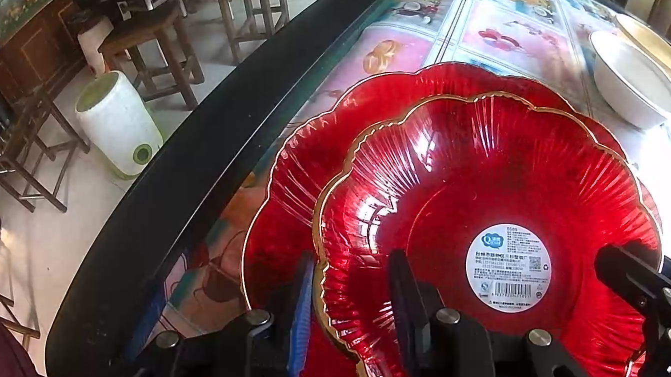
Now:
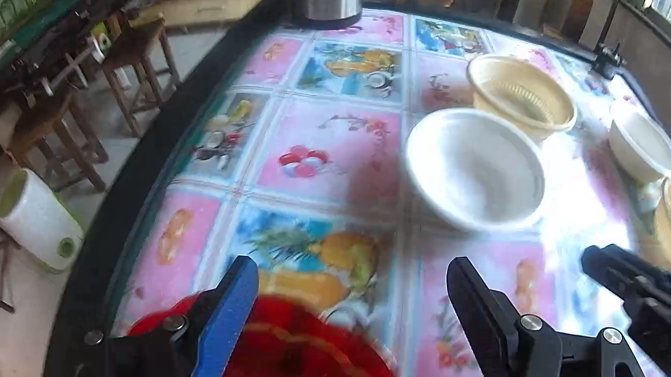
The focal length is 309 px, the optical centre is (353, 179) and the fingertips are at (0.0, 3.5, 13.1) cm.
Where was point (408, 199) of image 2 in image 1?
[585, 91]
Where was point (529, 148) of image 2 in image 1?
out of view
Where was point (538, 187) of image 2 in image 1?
out of view
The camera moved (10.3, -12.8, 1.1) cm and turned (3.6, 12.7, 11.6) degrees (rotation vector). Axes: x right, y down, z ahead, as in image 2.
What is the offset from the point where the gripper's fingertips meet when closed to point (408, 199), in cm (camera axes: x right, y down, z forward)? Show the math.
Match in image 1: (585, 91)
Lens distortion: too large to triangulate
Depth ≈ 26.7 cm
Right of the camera = (x - centre x) · depth / focal length = (408 - 353) · 26.7 / 309 = 4.8 cm
Down from the camera = (y - centre y) · depth / focal length = (199 - 179) · 26.7 / 309 = 1.7 cm
From the fingertips = (right, down, depth) - fingertips = (4.8, 1.7, 26.7) - (0.0, 3.5, 13.1) = (4.8, -1.8, 13.6) cm
Between the fingers? no
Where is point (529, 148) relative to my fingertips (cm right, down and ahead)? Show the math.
Match in image 1: out of view, so can't triangulate
Depth ≈ 25.1 cm
Right of the camera ≈ 16.3 cm
Down from the camera ≈ -2.9 cm
From the fingertips = (right, down, depth) - fingertips = (16.3, -2.9, 25.1) - (0.0, 3.5, 13.1) = (16.3, -6.4, 12.0) cm
Between the fingers? no
